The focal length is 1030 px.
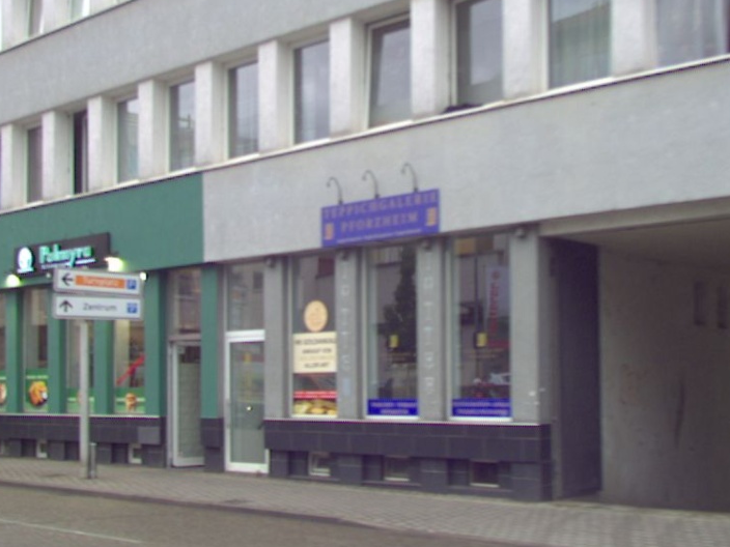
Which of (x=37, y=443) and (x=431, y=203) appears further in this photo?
(x=37, y=443)

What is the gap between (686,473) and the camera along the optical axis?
56.3ft

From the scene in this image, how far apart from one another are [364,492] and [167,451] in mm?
4681

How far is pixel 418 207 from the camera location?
14.8 m

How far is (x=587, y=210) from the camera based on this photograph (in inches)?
520

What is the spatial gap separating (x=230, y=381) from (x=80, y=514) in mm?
4665

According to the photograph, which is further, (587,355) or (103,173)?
(103,173)

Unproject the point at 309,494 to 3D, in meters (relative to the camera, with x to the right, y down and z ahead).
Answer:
(-0.83, 3.21, 15.15)

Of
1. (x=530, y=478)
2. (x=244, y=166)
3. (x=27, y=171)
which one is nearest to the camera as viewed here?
(x=530, y=478)

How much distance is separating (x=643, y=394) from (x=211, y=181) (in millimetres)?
7827

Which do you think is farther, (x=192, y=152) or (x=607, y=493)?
(x=192, y=152)

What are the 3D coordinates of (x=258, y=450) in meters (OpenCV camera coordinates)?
(-1.91, 3.09, 18.34)

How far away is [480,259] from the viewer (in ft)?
61.8

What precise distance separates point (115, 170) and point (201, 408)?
4.80m

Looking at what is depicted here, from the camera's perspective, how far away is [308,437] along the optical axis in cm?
1603

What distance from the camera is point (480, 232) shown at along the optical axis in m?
14.5

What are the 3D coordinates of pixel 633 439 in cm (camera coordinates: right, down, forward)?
(404, 246, 1566)

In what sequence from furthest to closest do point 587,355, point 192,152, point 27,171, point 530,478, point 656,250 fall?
point 27,171 → point 192,152 → point 656,250 → point 587,355 → point 530,478

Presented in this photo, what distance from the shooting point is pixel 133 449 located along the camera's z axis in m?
19.2

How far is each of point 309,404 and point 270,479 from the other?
144 cm

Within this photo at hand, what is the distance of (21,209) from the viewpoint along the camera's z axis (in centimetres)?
2182

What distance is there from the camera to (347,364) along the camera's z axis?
15.7 meters

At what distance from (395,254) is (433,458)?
4.52 m
